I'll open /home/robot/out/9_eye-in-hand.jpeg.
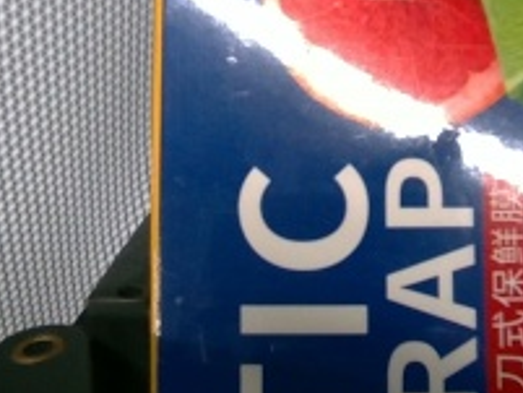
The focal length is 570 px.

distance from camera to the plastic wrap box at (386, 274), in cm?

approx. 5.5cm

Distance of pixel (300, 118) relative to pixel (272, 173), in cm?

approx. 0.6cm

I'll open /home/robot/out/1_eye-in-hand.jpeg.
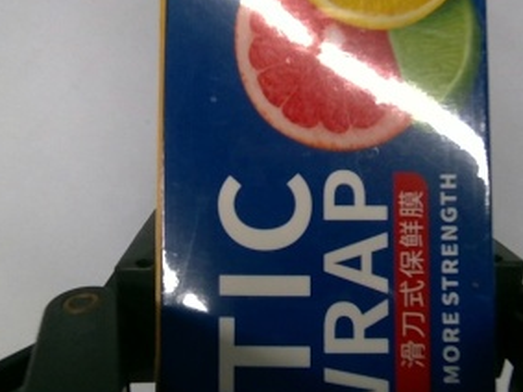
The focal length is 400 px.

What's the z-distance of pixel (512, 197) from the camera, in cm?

approx. 13.1cm

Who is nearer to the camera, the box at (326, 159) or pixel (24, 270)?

the box at (326, 159)

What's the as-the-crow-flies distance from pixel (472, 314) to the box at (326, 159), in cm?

approx. 3.0cm

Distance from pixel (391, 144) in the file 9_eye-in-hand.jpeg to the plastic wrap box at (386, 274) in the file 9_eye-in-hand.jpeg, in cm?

approx. 1.3cm

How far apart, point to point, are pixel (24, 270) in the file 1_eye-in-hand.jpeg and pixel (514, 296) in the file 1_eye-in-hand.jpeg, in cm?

approx. 13.4cm

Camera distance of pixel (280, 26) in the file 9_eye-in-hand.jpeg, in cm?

approx. 5.8cm

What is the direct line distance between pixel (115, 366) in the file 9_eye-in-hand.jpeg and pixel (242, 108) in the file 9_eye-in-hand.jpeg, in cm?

approx. 3.4cm

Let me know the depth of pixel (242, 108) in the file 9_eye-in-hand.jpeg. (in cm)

approx. 5.8cm

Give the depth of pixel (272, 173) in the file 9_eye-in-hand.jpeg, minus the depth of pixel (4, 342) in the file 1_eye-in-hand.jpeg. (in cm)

-6.9cm

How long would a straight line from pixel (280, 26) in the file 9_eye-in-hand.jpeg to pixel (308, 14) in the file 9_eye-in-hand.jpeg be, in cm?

approx. 0.3cm

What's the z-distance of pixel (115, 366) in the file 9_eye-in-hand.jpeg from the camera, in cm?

approx. 6.7cm

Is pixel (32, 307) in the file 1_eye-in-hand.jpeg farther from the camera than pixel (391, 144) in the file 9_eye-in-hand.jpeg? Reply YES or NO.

YES

